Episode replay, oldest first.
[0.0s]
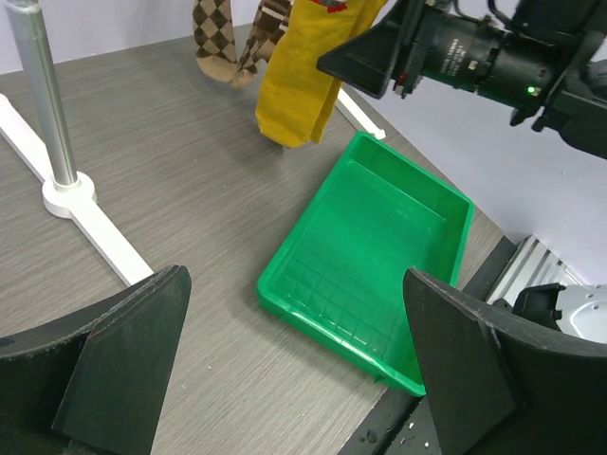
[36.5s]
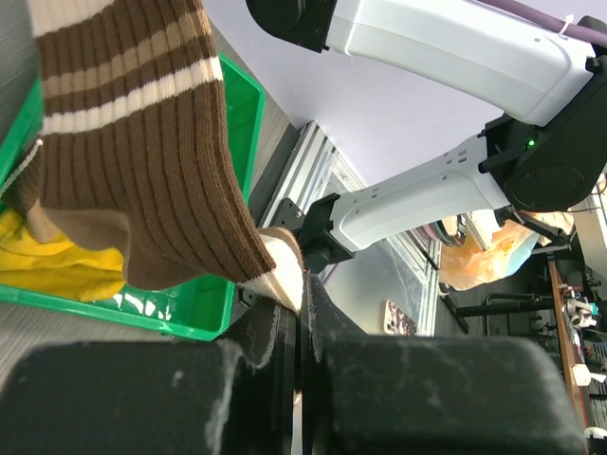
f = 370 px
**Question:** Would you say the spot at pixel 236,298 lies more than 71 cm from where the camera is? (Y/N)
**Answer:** N.

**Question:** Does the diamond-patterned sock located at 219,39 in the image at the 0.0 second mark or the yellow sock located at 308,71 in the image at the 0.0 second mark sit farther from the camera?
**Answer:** The diamond-patterned sock.

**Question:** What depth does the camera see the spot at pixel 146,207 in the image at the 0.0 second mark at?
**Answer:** Approximately 51.1 cm.

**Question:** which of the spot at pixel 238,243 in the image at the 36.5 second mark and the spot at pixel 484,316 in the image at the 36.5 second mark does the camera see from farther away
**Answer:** The spot at pixel 484,316 in the image at the 36.5 second mark.

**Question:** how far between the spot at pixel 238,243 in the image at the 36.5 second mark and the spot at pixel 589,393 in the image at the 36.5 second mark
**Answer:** Approximately 351.3 cm.

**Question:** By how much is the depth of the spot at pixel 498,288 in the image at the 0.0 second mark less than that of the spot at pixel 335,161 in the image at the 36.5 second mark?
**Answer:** 11.9 cm.

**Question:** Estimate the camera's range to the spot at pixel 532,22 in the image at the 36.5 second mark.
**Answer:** Approximately 25.5 cm.

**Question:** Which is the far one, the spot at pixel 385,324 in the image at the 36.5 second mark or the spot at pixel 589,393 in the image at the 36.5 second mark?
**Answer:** The spot at pixel 589,393 in the image at the 36.5 second mark.

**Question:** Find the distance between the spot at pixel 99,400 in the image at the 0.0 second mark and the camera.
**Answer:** Approximately 8.2 cm.

